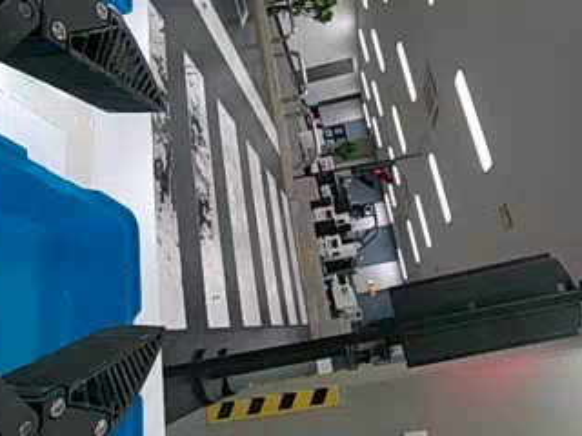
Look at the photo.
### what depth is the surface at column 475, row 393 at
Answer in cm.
The depth is 209.6 centimeters.

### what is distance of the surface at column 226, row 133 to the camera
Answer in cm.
It's 407.3 centimeters away.

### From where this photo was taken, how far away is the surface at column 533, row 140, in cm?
Somewhere near 328.0 centimeters.

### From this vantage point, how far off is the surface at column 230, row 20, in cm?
Roughly 529.9 centimeters from the viewpoint.

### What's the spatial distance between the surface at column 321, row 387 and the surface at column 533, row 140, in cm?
About 270.3 centimeters, straight-line.

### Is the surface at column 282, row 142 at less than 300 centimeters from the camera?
nope

